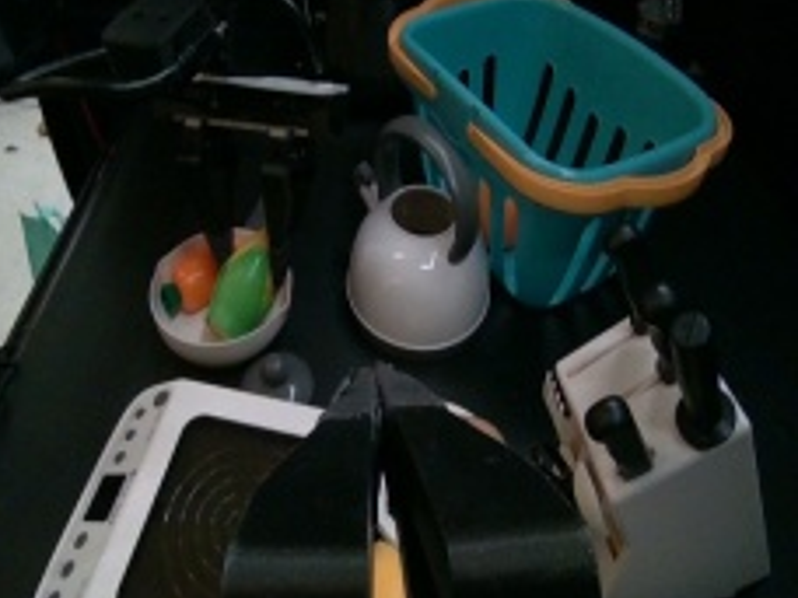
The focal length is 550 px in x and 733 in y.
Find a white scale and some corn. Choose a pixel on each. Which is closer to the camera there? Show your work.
White scale: at (204, 512), depth ≈ 32.5 cm
Corn: at (246, 295), depth ≈ 41.7 cm
Comparison: 32.5 < 41.7
Closer: white scale
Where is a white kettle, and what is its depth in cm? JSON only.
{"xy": [421, 260], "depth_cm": 40.9}
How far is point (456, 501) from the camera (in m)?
0.08
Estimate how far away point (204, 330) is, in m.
0.43
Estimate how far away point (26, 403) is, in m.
0.42
